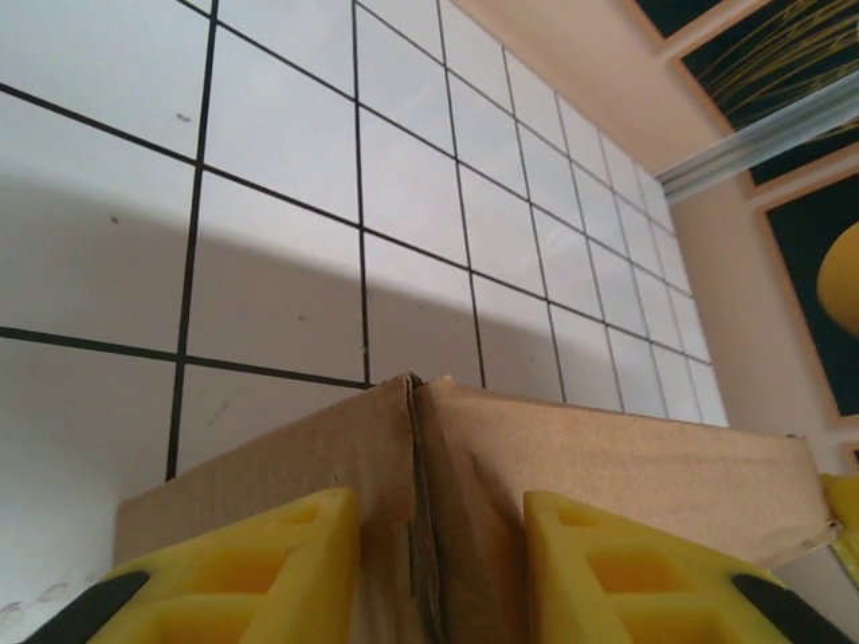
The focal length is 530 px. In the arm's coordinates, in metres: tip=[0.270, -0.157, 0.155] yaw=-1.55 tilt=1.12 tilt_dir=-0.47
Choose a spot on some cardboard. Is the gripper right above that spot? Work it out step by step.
Cardboard: at (439, 456)
Where the gripper would land: (434, 518)
Offset right in the picture ~ -0.005 m
Offset up in the picture ~ 0.009 m
Picture right, in the arm's axes = (cos(yaw), sin(yaw)) = (cos(-1.55), sin(-1.55)) = (0.021, -1.000)
Picture up, in the arm's axes = (-sin(yaw), cos(yaw)) = (1.000, 0.021)
Move = offset right * picture right + offset up * picture up = -0.005 * (0.021, -1.000) + 0.009 * (1.000, 0.021) = (0.009, 0.005) m
Target = tip + move = (0.270, -0.157) + (0.009, 0.005) = (0.279, -0.152) m
Length of the move = sqrt(0.009**2 + 0.005**2) = 0.010 m
Lined up (within 0.02 m)? 0.010 < 0.02, so yes
